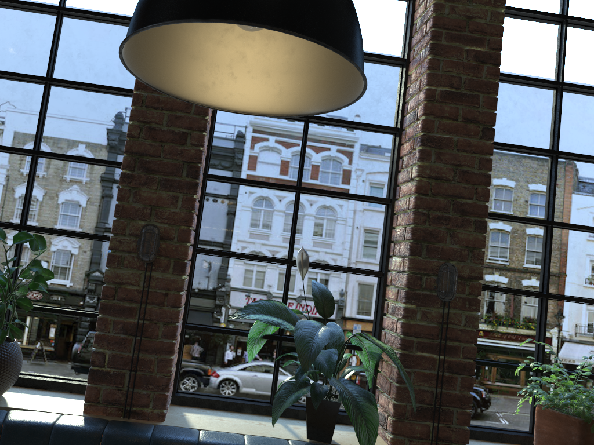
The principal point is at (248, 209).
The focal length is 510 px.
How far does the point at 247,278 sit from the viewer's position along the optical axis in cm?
234

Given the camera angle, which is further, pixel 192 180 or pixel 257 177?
pixel 257 177

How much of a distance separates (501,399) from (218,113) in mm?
1865

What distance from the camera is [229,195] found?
237cm

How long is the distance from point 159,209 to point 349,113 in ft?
3.38

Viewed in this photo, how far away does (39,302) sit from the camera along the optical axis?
2270 millimetres

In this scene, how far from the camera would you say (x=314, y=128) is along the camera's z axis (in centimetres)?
242

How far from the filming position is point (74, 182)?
2329 mm

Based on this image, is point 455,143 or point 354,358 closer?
point 455,143

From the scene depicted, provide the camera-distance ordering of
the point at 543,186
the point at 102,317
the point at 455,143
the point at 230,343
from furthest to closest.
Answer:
the point at 543,186 > the point at 230,343 > the point at 455,143 > the point at 102,317

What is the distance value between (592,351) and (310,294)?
136 centimetres

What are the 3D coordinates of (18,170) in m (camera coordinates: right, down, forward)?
(-1.04, -0.18, 2.32)

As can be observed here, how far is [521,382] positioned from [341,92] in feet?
6.22

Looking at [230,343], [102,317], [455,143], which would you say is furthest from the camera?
[230,343]

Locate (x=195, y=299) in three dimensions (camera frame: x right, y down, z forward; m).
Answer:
(-0.24, 0.41, 2.31)

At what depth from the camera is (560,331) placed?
7.87 feet

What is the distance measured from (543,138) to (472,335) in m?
1.08

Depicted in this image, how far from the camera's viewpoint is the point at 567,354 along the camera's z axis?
7.84ft

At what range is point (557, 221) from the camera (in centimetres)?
245

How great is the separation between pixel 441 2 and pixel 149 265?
1.67 metres

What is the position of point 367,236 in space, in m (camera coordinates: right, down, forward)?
(0.56, 0.13, 2.39)

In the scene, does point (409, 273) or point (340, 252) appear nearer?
point (409, 273)

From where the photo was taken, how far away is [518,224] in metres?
2.44
